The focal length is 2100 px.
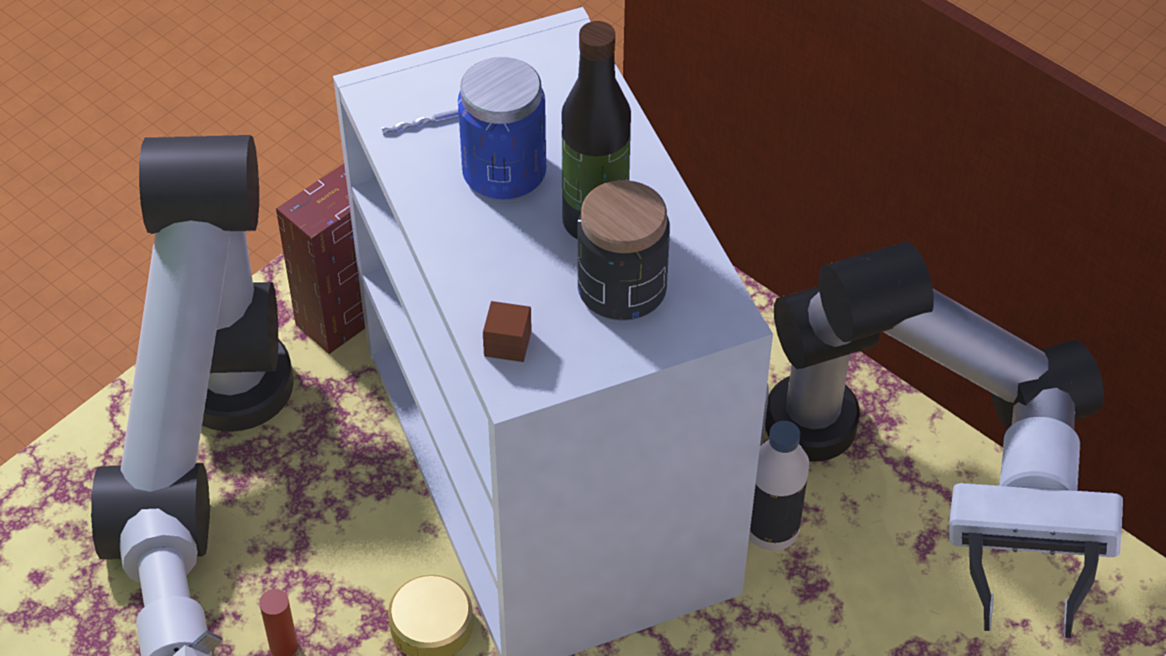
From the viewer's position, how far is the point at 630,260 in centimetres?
177.0

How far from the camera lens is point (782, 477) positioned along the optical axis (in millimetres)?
2107

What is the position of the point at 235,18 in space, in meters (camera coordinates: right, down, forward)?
(-0.614, -0.546, 3.713)

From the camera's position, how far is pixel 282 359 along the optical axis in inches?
91.23

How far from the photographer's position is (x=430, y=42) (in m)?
3.68

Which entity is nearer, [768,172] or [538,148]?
[538,148]

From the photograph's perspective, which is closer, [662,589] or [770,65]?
[662,589]

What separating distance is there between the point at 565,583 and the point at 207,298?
465 millimetres

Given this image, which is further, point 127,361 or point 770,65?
point 127,361

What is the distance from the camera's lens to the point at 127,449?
215.0 cm

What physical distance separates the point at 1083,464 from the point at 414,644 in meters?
1.00

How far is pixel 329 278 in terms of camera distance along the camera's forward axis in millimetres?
2276

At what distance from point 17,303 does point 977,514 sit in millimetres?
1863

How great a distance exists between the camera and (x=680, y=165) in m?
2.91

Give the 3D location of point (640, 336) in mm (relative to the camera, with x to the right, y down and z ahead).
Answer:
(50, 8, 1829)

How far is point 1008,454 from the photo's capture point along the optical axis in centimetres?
200.0

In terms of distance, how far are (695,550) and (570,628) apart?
0.15 meters
